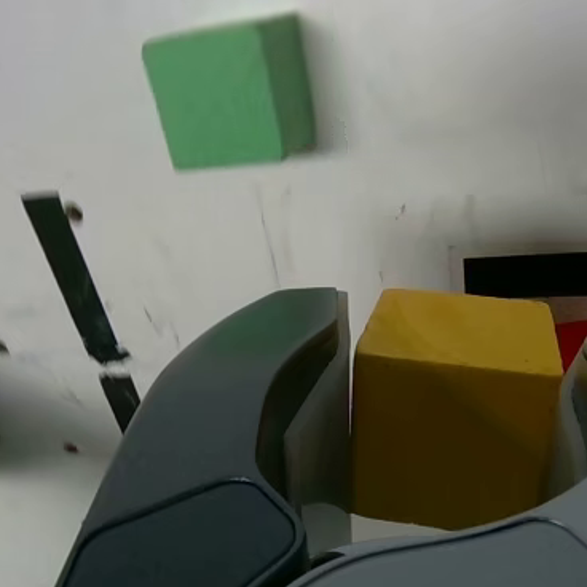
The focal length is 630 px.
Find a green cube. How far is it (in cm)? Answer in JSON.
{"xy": [230, 86], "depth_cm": 19.1}
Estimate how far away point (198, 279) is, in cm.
27.8
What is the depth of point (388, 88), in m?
0.214
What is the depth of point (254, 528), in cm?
7.1
